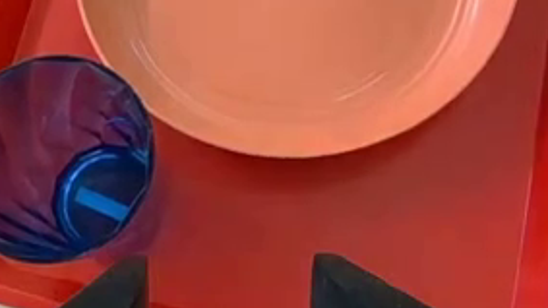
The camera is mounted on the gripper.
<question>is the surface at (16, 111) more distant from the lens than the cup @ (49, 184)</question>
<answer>No</answer>
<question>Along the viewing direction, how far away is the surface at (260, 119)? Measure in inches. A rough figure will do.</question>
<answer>Around 14 in</answer>
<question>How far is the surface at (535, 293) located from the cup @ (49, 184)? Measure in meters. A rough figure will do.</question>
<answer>Around 0.27 m</answer>
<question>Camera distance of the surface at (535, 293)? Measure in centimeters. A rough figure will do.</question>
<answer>Around 35 cm</answer>
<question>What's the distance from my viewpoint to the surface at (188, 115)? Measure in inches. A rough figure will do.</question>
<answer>Around 14 in</answer>
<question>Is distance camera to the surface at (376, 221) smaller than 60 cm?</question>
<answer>Yes</answer>
